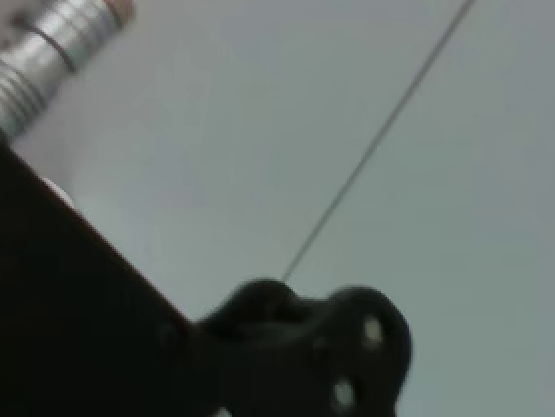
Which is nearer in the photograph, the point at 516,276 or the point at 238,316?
the point at 238,316

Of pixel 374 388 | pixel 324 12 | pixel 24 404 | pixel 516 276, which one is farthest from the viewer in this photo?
pixel 324 12

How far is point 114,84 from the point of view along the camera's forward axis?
2.393ft

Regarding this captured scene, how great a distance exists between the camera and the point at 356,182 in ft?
1.737

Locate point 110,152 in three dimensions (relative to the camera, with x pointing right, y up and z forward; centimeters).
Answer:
(-9.8, 3.3, 71.7)

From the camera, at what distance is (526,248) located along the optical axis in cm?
44.6

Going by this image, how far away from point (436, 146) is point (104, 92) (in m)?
0.300

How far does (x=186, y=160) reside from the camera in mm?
645

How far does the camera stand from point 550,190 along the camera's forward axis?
17.43 inches

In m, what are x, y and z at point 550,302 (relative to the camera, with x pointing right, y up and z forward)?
(0.098, -0.034, 0.433)

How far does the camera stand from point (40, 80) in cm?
15.3

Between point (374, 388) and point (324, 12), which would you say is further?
point (324, 12)

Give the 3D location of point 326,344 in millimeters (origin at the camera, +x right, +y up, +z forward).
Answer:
(7, -19, 172)

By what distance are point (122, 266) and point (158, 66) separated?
0.547 m

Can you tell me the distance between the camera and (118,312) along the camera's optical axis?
0.150 m

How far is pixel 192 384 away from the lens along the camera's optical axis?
158 millimetres

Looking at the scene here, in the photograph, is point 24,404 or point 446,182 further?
point 446,182

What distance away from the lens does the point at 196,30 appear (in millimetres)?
661

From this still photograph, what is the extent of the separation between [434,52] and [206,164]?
0.164 m

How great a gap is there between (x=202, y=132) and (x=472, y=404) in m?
0.244

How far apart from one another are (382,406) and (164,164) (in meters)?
0.493

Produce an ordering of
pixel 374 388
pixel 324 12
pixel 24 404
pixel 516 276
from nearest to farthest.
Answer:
pixel 24 404 → pixel 374 388 → pixel 516 276 → pixel 324 12
